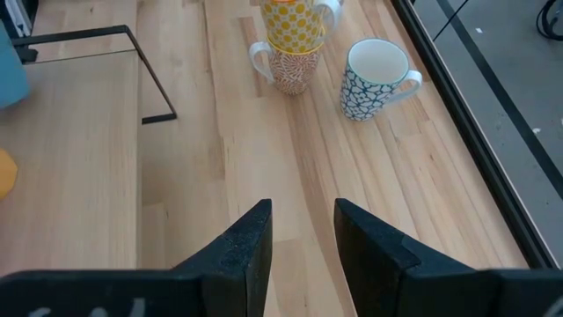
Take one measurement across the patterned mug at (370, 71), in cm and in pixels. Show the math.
Real size ≈ 9.9 cm
Opposite edges: (355, 44), (388, 104)
Size in pixels = √((388 − 355)² + (104 − 44)²) = 68 px
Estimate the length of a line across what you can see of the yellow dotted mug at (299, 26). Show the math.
Real size ≈ 9.2 cm
Opposite edges: (266, 26), (336, 26)
Size in pixels = 336 − 266 = 70 px
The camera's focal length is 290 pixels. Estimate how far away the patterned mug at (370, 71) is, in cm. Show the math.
Distance = focal length × real size / size in pixels = 290 × 9.9 / 68 = 42.2 cm
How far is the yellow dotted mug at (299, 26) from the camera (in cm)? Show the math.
Distance = focal length × real size / size in pixels = 290 × 9.2 / 70 = 38.1 cm
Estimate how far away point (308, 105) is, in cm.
49.2
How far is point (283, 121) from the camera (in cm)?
47.7
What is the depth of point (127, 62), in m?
0.333
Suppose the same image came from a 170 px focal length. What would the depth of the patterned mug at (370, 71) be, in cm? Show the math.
Distance = focal length × real size / size in pixels = 170 × 9.9 / 68 = 24.8 cm
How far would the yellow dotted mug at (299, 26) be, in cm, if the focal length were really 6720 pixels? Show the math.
Distance = focal length × real size / size in pixels = 6720 × 9.2 / 70 = 883.2 cm
